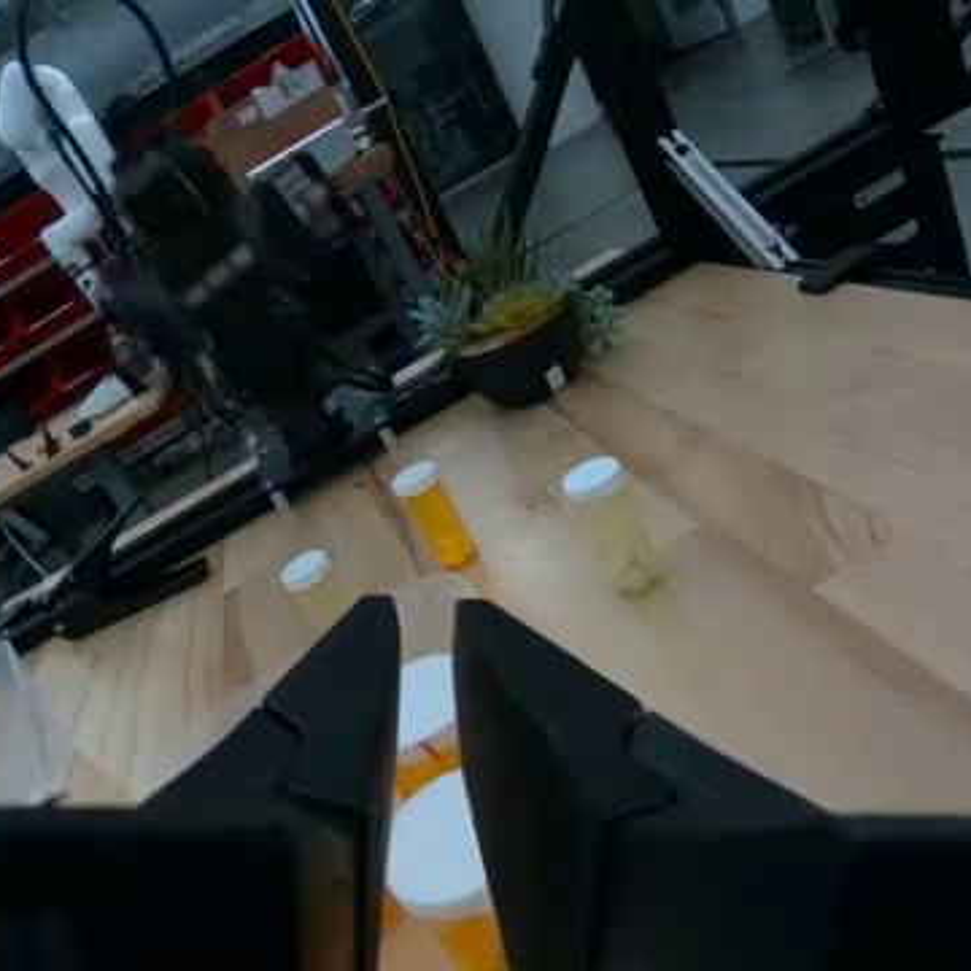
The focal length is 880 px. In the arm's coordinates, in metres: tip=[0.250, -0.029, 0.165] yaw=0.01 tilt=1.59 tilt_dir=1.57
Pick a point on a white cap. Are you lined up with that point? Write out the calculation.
White cap: pixel (435, 861)
Going straight down, the gripper lands: below the image
Offset right in the image: about -0.045 m
Offset up in the image: about 0.086 m
Image right, in the arm's axes = (cos(yaw), sin(yaw)) = (cos(0.01), sin(0.01)) = (1.000, 0.010)
Image up, in the arm's axes = (-sin(yaw), cos(yaw)) = (-0.010, 1.000)
Move = offset right * image right + offset up * image up = -0.045 * (1.000, 0.010) + 0.086 * (-0.010, 1.000) = (-0.046, 0.086) m
New position = tip + move = (0.250, -0.029) + (-0.046, 0.086) = (0.204, 0.057) m
Distance to move = sqrt((-0.046)^2 + 0.086^2) = 0.098 m
Lined up (within 0.02 m)? 0.098 >= 0.02, so no
